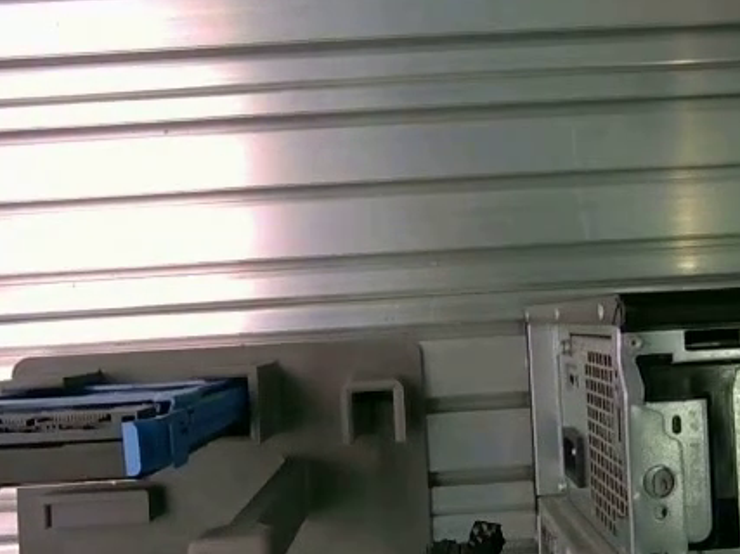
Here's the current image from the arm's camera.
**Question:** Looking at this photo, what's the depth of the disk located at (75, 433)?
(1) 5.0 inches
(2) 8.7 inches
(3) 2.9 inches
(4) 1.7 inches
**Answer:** 2

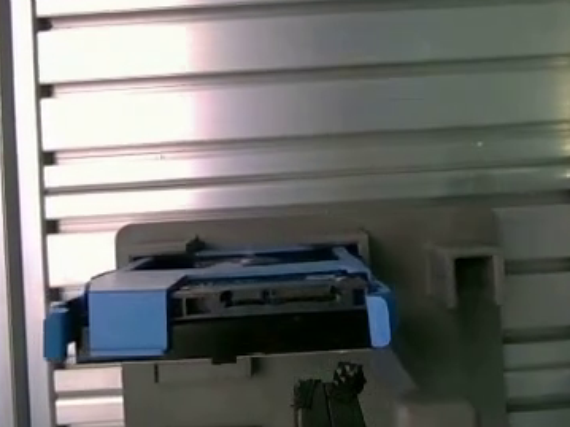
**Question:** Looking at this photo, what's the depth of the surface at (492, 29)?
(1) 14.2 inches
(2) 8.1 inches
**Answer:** 1

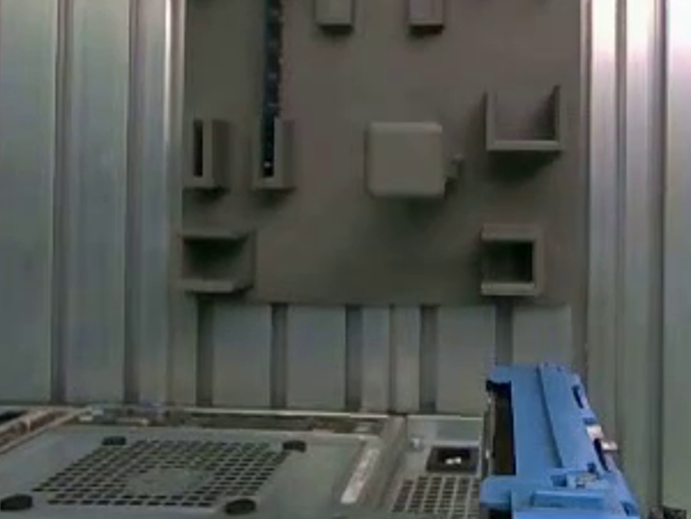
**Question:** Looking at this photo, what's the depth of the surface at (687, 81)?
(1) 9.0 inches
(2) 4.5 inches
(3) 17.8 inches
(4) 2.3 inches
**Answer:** 3

